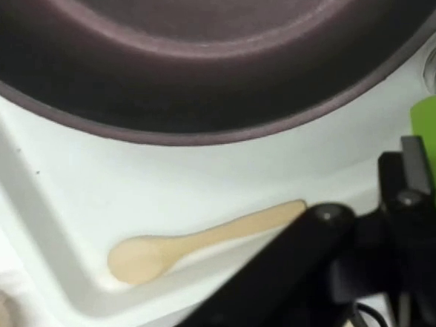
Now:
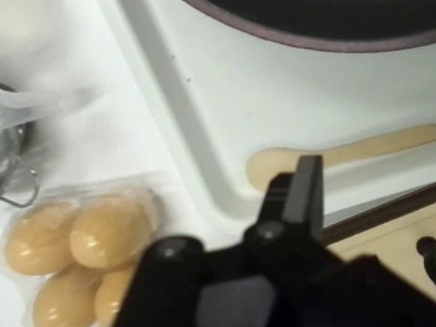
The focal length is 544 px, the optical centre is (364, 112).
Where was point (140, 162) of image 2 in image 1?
out of view
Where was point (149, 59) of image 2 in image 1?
out of view
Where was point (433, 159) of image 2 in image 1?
hidden
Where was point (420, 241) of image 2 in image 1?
hidden
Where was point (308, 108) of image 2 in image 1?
[171, 193]
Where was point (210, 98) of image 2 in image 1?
[62, 191]
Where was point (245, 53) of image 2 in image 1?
[98, 141]
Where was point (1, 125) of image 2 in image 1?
out of view
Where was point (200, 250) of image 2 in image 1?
on the gripper
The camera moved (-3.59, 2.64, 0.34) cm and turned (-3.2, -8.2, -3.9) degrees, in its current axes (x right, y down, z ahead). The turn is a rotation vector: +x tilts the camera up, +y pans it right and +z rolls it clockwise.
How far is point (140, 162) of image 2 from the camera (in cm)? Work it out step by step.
In image 1: out of view, so can't triangulate
Depth: about 37.8 cm
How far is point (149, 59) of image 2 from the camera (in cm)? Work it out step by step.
In image 1: out of view, so can't triangulate
Depth: about 33.2 cm
